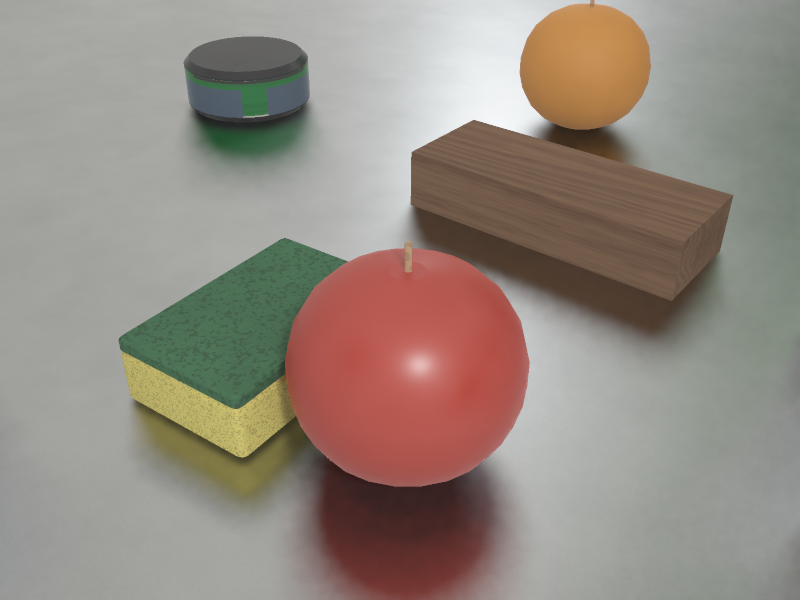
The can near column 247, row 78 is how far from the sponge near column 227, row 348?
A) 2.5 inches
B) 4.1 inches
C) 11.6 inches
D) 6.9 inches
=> C
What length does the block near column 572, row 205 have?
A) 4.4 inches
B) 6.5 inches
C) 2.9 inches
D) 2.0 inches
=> B
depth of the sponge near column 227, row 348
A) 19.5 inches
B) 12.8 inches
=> B
